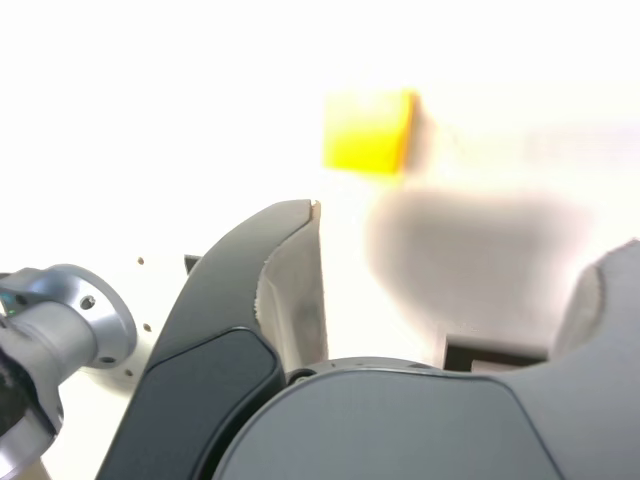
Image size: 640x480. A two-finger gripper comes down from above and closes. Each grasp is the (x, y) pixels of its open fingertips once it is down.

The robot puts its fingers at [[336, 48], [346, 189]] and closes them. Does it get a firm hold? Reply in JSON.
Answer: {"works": true}

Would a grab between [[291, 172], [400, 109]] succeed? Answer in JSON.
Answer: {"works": false, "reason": "finger_hits_object"}

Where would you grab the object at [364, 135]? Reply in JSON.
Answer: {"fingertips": [[318, 121], [432, 128]]}

